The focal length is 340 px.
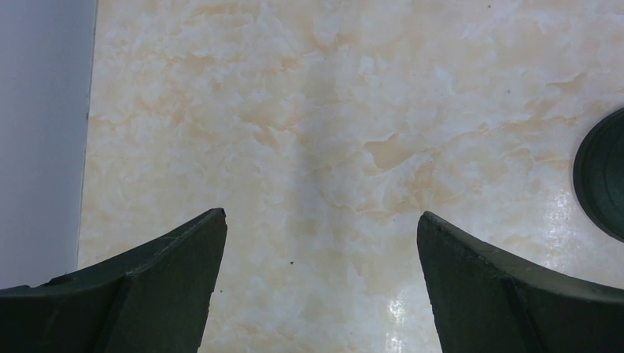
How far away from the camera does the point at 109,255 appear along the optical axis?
1.198ft

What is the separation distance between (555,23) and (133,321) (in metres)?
0.336

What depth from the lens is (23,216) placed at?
37.0 cm

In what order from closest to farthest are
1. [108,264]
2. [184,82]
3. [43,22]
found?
[108,264] < [184,82] < [43,22]

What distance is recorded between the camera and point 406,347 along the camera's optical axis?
28.6 cm

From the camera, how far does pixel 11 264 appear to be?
36.3cm

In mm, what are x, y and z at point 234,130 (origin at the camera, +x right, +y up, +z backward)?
(-75, 44, -331)

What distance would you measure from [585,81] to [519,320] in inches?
10.65

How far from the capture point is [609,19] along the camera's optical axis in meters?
0.253

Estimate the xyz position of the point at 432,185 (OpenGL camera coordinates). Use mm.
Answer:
(101, -8, -284)

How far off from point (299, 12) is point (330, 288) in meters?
0.256

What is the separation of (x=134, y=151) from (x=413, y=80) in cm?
28.9

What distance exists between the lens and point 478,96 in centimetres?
27.6

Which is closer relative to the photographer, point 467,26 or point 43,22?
point 467,26

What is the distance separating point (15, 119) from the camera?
13.99 inches

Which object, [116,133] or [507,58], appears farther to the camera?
[116,133]

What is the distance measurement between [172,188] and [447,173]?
26.3 centimetres

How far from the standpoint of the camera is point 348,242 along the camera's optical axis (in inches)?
11.83

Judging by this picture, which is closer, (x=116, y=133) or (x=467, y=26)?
(x=467, y=26)

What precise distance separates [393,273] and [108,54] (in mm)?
372

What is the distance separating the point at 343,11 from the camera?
0.306 metres

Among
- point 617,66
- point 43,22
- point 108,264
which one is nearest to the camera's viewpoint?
point 108,264

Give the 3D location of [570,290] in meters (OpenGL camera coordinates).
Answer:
(0.051, -0.023, -0.066)
